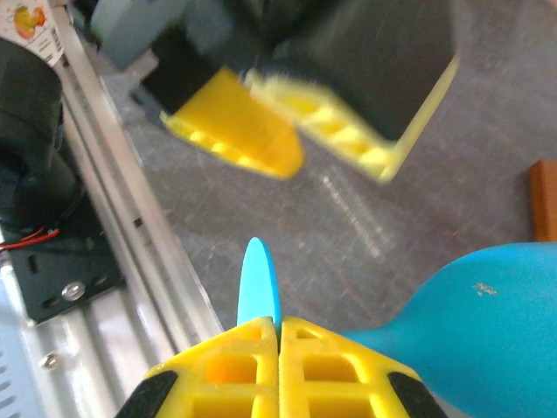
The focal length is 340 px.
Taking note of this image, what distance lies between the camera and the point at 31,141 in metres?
0.19

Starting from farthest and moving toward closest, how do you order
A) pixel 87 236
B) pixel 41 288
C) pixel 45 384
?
pixel 87 236 → pixel 41 288 → pixel 45 384

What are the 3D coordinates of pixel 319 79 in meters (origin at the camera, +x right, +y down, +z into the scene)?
(0.008, -0.027, 0.070)

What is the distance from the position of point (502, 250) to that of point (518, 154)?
33.4 centimetres

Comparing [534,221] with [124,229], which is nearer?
[124,229]

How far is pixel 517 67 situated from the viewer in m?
0.47

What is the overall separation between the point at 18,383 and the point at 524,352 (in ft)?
0.99

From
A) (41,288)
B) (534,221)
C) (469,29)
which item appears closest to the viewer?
(41,288)

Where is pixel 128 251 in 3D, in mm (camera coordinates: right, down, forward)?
(-127, 36, 290)

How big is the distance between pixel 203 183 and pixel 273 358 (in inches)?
10.72

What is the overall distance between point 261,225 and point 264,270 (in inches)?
7.90

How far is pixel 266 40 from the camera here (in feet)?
0.22

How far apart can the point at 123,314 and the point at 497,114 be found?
0.47 meters

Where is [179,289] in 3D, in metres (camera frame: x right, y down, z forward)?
(-0.081, 0.066, 0.280)

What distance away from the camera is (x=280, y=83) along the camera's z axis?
7.6 cm

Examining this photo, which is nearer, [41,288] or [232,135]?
[232,135]

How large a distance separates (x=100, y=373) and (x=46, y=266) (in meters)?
0.09

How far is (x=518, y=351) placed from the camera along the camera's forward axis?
4.33 inches

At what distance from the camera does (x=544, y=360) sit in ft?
0.35

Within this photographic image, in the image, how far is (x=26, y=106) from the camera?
0.19 m

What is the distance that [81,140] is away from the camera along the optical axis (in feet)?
1.07

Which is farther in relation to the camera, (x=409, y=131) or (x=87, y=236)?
(x=87, y=236)

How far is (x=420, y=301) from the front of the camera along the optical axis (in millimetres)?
136
